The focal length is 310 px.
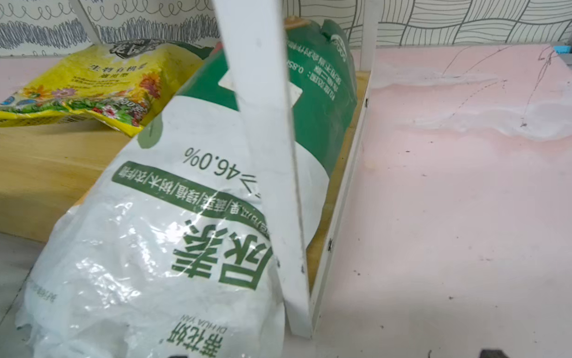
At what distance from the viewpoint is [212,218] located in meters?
0.144

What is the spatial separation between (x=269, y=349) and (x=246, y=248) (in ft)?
0.130

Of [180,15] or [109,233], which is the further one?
[180,15]

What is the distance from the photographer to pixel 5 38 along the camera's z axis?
504mm

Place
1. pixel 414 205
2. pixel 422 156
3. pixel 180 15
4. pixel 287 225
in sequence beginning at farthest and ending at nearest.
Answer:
1. pixel 180 15
2. pixel 422 156
3. pixel 414 205
4. pixel 287 225

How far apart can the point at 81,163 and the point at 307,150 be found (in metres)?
0.174

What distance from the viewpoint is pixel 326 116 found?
17.3cm

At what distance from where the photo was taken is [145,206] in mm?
152

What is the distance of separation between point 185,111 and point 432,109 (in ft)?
0.723

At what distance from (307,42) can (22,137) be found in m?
0.234

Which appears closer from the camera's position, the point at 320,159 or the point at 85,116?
the point at 320,159

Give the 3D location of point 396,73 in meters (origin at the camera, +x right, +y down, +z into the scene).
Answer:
(0.120, -0.106, 0.326)

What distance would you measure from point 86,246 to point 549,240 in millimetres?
261

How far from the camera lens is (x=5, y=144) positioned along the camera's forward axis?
268 mm

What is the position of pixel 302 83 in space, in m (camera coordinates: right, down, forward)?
(0.011, -0.048, 0.170)

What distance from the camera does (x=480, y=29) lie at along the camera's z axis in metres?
0.364

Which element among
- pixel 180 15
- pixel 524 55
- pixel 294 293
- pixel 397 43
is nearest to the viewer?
pixel 294 293

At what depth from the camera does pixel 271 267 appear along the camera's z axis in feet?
0.438

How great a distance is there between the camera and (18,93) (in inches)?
9.33

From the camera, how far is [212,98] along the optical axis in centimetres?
16.8

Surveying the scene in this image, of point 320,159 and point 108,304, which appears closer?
point 108,304

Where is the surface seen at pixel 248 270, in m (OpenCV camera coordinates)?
(-0.014, 0.036, 0.132)

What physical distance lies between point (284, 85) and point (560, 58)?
398mm
